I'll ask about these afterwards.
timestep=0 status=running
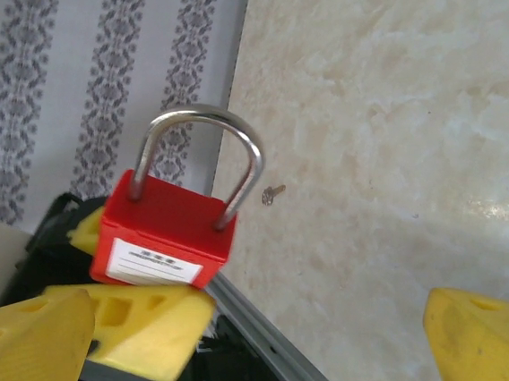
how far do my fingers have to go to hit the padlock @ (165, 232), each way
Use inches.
left: 1 inch, then up: 1 inch, then forward: 1 inch
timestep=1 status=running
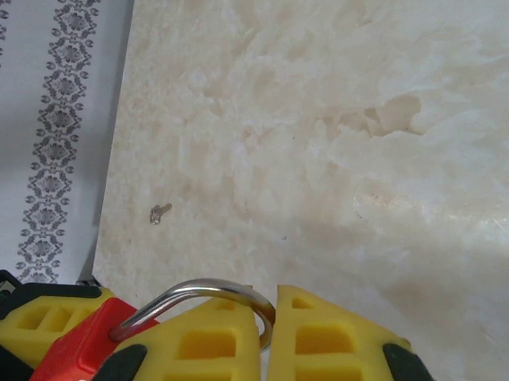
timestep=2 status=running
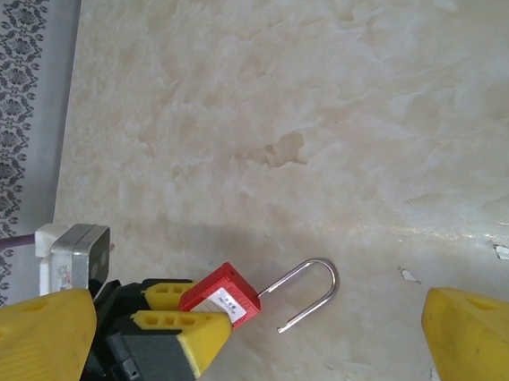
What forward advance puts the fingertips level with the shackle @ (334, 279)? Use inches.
5 inches
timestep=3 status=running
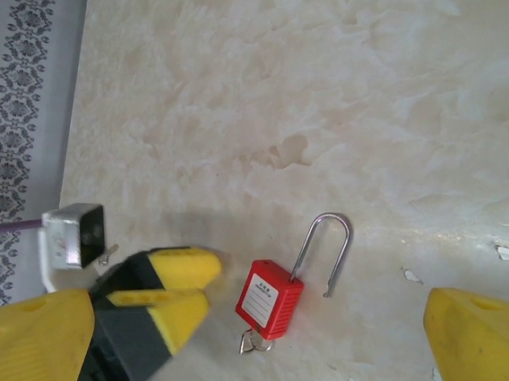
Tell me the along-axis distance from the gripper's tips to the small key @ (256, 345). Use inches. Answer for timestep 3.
5 inches
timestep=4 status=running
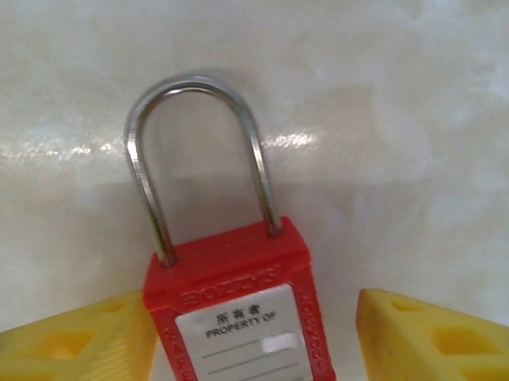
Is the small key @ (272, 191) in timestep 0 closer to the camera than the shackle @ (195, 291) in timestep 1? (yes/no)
no
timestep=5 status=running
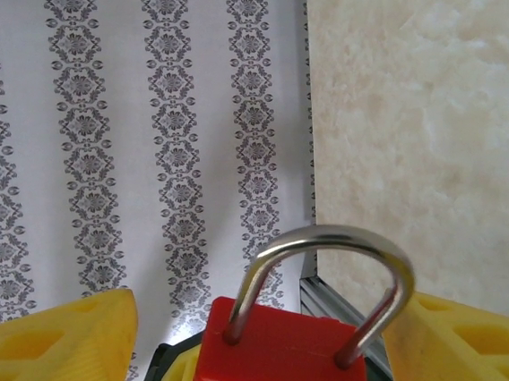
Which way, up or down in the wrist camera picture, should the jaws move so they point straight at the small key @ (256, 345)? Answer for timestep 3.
down
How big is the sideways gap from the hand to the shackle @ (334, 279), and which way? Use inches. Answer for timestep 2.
right: 2 inches
